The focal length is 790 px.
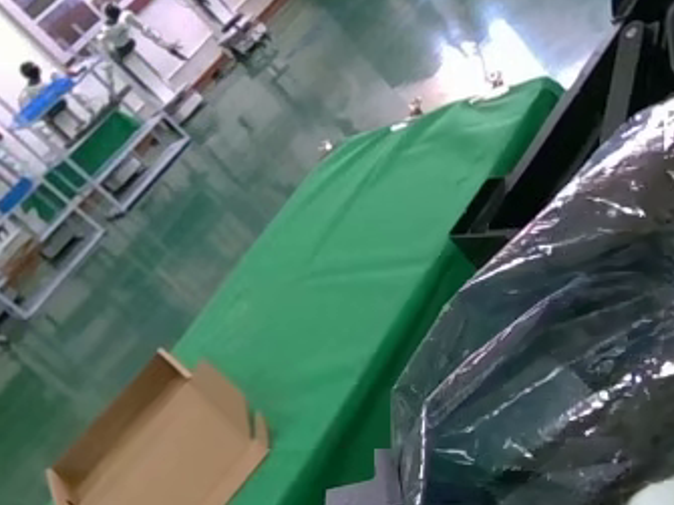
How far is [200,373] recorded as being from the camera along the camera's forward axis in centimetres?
106.8

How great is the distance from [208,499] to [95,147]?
238.23 inches

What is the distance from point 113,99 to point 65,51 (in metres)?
1.138

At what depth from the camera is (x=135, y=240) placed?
5.939 m

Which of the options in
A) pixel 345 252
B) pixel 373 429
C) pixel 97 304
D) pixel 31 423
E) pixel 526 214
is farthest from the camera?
pixel 97 304

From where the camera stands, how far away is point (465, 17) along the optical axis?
432.4 cm

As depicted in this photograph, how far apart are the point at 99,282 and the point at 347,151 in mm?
4714

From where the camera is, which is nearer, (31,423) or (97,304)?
(31,423)

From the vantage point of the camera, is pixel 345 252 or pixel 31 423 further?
pixel 31 423

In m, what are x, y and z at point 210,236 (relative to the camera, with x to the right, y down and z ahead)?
(-0.758, -0.103, 4.803)

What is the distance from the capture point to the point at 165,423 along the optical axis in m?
1.101

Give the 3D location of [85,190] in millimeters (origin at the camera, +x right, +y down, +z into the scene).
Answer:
(-2039, -514, 6476)

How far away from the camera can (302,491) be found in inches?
32.95

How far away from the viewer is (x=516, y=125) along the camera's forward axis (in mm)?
1052

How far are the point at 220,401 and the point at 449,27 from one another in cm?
377.6

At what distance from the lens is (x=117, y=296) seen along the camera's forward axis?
524.7cm

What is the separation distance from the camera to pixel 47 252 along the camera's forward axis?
6694mm

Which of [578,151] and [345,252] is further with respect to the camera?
[345,252]

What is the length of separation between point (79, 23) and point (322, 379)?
24.205 feet

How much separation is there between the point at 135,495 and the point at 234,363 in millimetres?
219

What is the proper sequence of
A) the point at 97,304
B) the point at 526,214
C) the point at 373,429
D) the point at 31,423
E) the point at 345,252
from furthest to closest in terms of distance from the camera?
the point at 97,304
the point at 31,423
the point at 345,252
the point at 373,429
the point at 526,214

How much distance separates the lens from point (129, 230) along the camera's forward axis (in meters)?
6.300

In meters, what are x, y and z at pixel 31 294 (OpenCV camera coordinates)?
(-2.533, 0.342, 6.692)
